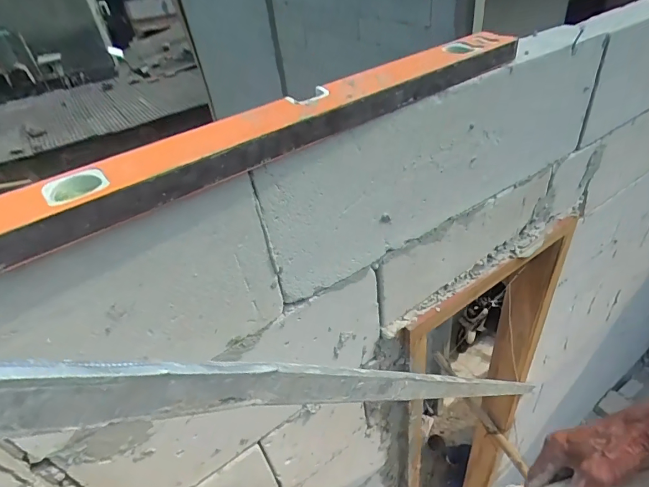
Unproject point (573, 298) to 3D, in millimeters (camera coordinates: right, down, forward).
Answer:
(773, 171, 1234)

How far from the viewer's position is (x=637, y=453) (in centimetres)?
37.6

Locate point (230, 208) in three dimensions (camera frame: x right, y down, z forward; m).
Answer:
(-0.082, -0.031, 0.377)

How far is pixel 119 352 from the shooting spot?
390mm

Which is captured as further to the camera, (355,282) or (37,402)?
(355,282)

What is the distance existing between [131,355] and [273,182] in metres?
0.206

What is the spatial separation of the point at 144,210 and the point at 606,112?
81.2 centimetres

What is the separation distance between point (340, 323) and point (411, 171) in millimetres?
226

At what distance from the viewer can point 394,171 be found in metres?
0.488

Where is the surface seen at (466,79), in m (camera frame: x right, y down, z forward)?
(0.173, -0.199, 0.491)

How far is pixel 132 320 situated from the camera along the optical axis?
38.4cm

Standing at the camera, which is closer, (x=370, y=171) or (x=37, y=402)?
(x=37, y=402)

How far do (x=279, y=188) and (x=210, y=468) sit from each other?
1.313ft

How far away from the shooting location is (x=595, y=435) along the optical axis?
0.393m

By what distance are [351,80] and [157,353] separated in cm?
34.2

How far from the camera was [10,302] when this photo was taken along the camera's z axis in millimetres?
320

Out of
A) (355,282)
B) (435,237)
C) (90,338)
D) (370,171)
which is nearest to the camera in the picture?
(90,338)

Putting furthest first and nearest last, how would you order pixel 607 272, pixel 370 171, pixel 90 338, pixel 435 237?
1. pixel 607 272
2. pixel 435 237
3. pixel 370 171
4. pixel 90 338

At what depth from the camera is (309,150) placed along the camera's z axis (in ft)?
1.300

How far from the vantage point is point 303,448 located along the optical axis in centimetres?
69.2

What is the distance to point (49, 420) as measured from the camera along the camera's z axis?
184 millimetres

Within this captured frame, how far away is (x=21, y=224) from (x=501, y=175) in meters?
0.598

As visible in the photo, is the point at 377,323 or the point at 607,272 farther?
the point at 607,272
